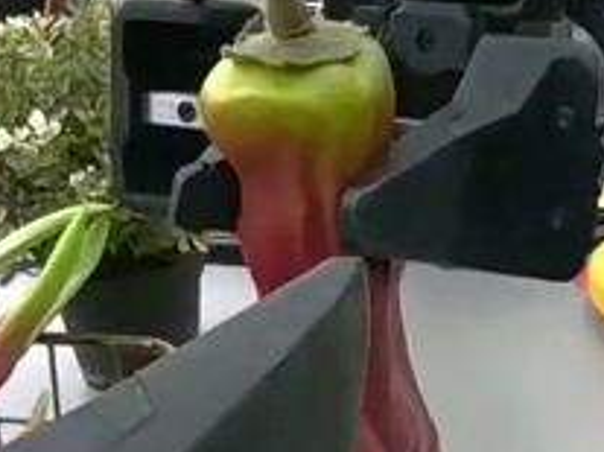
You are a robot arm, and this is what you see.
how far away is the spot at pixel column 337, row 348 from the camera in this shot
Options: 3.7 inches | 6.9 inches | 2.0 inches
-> 3.7 inches
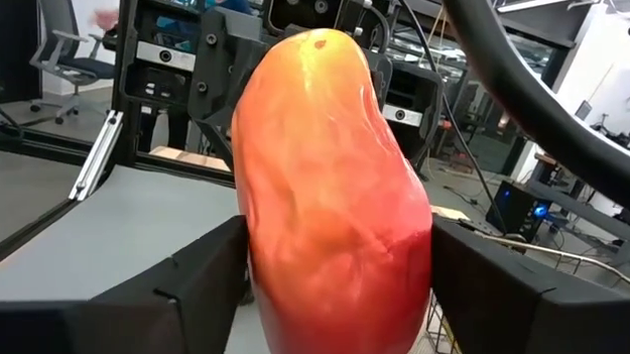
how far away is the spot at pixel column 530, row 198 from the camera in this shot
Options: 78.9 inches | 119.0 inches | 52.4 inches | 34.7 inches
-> 119.0 inches
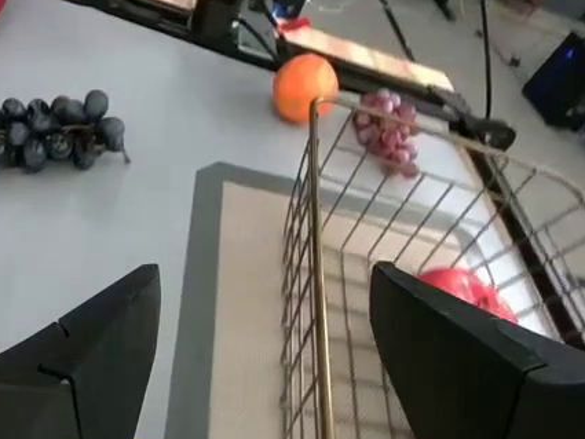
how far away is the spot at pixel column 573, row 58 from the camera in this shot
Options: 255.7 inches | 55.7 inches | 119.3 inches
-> 119.3 inches
